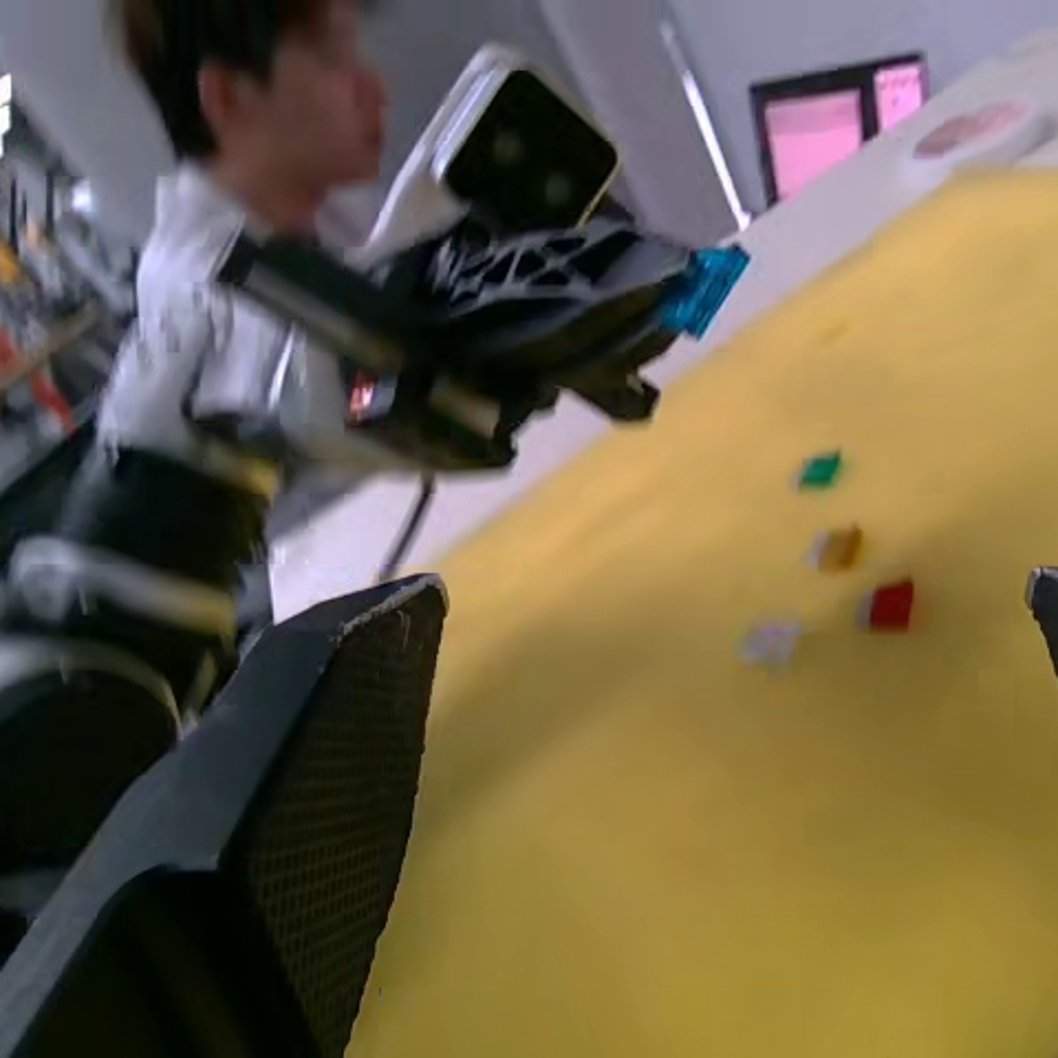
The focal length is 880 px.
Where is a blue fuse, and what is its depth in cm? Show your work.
Position in the image: (717, 265)
Opposite edges: (677, 331), (728, 248)
Size in pixels = sqrt((728 - 677)^2 + (331 - 248)^2) = 97 px
True size ≈ 1.7 cm
Depth = focal length * true size / size in pixels = 880 * 1.7 / 97 = 15.4 cm
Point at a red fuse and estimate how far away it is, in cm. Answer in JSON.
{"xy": [884, 611], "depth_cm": 30.1}
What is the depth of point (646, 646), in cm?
34.2
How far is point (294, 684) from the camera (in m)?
0.068
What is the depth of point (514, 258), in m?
0.198
